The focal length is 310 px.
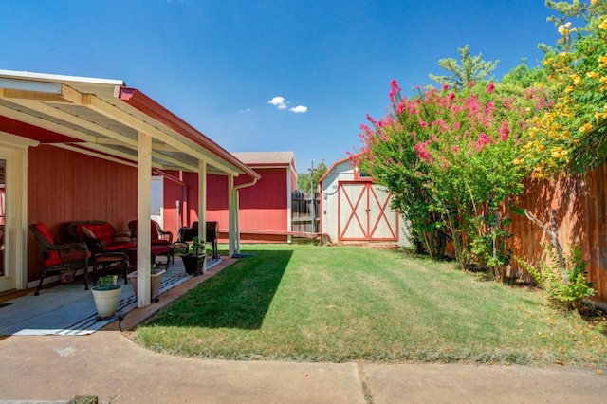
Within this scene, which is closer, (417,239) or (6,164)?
(6,164)

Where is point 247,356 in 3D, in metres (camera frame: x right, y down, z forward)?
(-0.45, 1.23, 2.45)

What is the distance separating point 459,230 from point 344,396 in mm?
4652

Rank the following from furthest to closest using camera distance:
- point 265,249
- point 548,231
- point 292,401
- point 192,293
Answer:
point 265,249 → point 192,293 → point 548,231 → point 292,401

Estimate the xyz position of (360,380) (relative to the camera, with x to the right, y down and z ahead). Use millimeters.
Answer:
(395, 1230, 2109)

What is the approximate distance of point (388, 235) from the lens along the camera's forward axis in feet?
32.0

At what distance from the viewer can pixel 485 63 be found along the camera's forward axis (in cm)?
2106

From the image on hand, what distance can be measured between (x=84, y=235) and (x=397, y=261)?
6.14 meters

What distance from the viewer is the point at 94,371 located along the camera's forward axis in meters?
2.24

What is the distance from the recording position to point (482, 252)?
487cm

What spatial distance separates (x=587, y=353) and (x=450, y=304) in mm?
1340

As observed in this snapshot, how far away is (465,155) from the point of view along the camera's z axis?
4684 mm

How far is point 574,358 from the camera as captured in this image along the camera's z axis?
2.38m

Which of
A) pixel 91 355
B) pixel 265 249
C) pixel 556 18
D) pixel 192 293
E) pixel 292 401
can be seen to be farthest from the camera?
pixel 556 18

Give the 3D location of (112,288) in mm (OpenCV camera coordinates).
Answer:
(-2017, 916, 3234)

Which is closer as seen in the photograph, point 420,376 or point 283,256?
point 420,376

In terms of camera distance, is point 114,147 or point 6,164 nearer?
point 6,164

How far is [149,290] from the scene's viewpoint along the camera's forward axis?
12.0 ft

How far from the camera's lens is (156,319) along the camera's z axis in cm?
320

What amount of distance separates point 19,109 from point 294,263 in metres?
4.90

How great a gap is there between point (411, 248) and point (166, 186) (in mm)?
8396

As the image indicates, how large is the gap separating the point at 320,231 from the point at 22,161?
24.7ft

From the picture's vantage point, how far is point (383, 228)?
9742 mm
